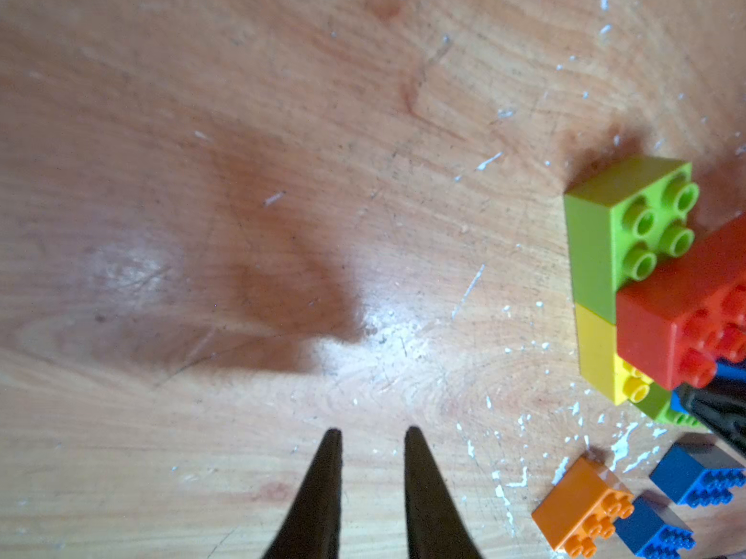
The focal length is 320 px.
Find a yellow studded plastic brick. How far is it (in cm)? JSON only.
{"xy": [611, 374], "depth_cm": 14.1}
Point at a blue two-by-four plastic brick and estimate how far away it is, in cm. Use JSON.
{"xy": [652, 531], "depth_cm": 22.6}
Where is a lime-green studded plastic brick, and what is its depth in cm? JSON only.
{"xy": [627, 211], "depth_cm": 10.5}
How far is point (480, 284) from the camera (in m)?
0.12
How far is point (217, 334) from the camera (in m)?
0.10
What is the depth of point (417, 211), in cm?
10.1
